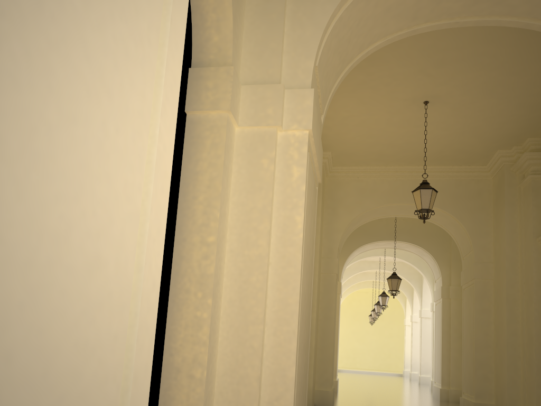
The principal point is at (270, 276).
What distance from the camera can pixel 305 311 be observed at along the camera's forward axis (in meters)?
4.80

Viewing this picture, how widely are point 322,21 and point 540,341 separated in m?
8.51

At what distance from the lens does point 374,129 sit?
35.2ft

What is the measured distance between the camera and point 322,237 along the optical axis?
1297 cm

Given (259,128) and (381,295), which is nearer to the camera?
(259,128)

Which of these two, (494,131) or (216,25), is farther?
(494,131)

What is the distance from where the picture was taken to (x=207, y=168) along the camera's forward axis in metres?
4.17

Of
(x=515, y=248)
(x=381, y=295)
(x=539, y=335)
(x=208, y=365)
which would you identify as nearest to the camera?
(x=208, y=365)

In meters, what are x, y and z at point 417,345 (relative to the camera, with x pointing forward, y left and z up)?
(28.63, -9.10, -4.28)

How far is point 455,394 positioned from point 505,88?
34.5 feet

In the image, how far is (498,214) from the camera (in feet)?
38.6

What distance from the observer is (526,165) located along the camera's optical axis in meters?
10.7

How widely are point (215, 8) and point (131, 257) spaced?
4.06 m

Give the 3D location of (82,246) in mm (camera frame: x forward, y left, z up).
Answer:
(840, 341, 55)

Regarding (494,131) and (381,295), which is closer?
(494,131)

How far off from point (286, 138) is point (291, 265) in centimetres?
126

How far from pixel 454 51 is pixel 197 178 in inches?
236

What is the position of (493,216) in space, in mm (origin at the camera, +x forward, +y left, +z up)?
(12208, -5890, 1592)

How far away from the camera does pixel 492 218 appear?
1228 cm

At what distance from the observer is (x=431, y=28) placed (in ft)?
19.3

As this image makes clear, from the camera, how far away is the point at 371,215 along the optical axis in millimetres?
13639

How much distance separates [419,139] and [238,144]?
7.91 meters

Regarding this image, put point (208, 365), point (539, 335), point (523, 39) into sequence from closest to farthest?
point (208, 365)
point (523, 39)
point (539, 335)
